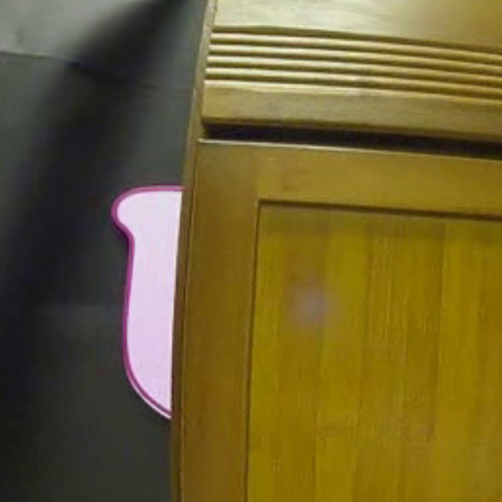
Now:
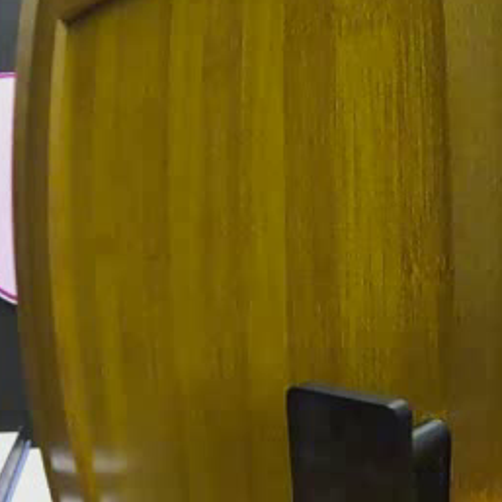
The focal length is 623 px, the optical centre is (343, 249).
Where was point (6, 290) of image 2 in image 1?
[162, 405]
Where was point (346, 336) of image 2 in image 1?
out of view
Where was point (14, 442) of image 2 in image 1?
out of view
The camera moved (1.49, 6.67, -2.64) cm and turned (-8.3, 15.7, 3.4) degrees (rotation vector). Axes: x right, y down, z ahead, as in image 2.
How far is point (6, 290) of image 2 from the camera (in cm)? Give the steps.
Match in image 1: (162, 405)
Lens distortion: too large to triangulate
Depth ≈ 61.3 cm
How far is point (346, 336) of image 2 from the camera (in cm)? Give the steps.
Match in image 1: out of view, so can't triangulate
Depth ≈ 15.9 cm
